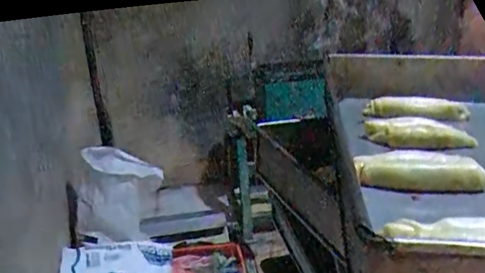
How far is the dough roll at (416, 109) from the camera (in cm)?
54.6
